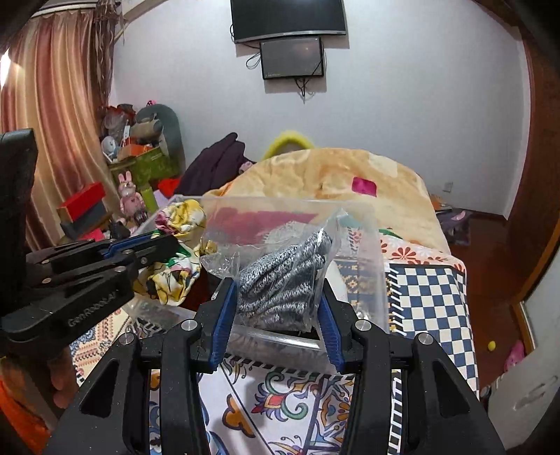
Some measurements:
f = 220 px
Input: Between the surface at (386, 140) and the surface at (244, 271), which is nearer the lens?
Output: When the surface at (244, 271) and the surface at (386, 140) are compared by distance to the camera, the closer is the surface at (244, 271).
Input: Find the distance between the surface at (214, 200) and the camera. Answer in inches. Roughly is fine.
Output: The surface at (214, 200) lies at roughly 10 inches from the camera.
Input: Find the distance between the surface at (264, 338) and the camera. Answer in inches. Roughly is fine.
Output: From where the picture was taken, the surface at (264, 338) is about 4 inches away.
Input: the depth at the surface at (383, 266) in inches? Roughly is fine.
Output: The depth at the surface at (383, 266) is 6 inches.
